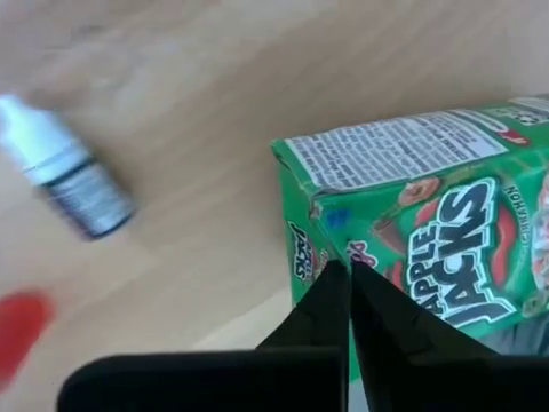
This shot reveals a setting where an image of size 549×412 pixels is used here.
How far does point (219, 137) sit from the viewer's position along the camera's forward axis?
13.9 cm

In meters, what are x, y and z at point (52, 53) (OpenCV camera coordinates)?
(-0.067, -0.046, 0.119)

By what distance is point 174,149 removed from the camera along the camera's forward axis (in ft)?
0.46

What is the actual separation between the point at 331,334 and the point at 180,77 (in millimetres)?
100

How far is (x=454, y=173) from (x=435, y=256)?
2.7cm

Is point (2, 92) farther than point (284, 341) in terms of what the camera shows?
Yes

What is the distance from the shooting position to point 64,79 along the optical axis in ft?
0.41

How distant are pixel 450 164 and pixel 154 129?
0.10m

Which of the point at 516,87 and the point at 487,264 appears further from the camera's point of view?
the point at 516,87

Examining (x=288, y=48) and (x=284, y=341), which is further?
(x=288, y=48)

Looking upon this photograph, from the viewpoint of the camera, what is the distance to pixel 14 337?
141 mm

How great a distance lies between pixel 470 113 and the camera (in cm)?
13.2

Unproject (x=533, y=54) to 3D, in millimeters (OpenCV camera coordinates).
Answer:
(106, -63, 141)

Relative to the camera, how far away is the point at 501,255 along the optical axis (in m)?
0.11

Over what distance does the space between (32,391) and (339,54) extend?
7.98 inches

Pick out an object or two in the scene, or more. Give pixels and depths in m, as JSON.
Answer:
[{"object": "green cardboard cereal box", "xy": [464, 223], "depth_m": 0.105}, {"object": "loose white-capped dropper bottle", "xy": [58, 166], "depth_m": 0.119}]

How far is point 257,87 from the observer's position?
133 millimetres

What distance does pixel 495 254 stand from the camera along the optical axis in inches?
4.47
